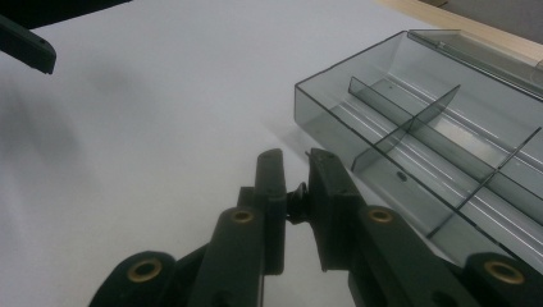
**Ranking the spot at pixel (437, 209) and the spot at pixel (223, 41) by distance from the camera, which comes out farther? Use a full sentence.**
Of the spot at pixel (437, 209) and the spot at pixel (223, 41), the more distant from the viewpoint is the spot at pixel (223, 41).

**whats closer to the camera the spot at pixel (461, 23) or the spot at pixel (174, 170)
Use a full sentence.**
Comparing how far the spot at pixel (461, 23) and the spot at pixel (174, 170) are from the camera, the nearer is the spot at pixel (174, 170).

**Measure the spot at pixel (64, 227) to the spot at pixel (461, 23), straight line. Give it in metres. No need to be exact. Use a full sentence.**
The spot at pixel (461, 23) lies at a distance from the spot at pixel (64, 227) of about 0.47 m.

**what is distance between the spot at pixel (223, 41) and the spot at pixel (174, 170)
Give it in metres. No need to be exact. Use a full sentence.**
Measured in 3D, the distance from the spot at pixel (223, 41) to the spot at pixel (174, 170) is 0.17 m.

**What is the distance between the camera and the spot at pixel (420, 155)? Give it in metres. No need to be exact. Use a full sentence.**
The camera sees the spot at pixel (420, 155) at a depth of 0.20 m.

